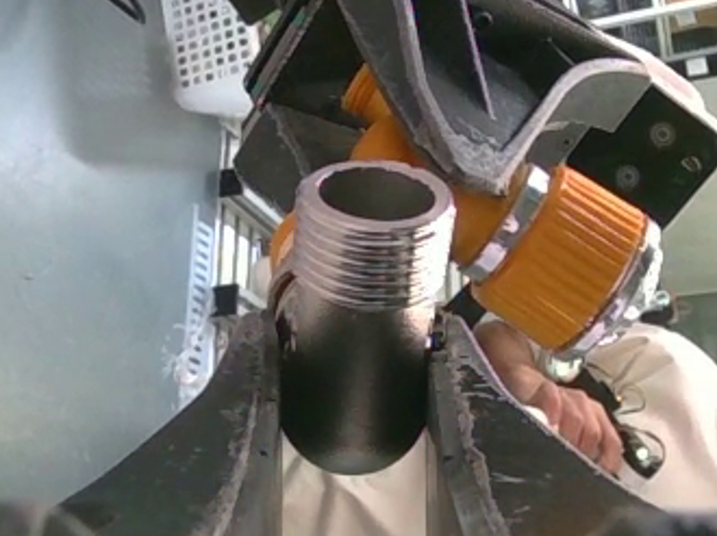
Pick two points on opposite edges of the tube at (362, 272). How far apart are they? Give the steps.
Physical size ≈ 4.4 cm
Endpoints: (333, 472), (378, 163)
Size in the image = sqrt((378 - 333)^2 + (472 - 163)^2) = 312 px
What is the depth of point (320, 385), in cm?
12.3
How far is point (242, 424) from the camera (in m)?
0.10
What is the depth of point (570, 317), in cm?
20.8
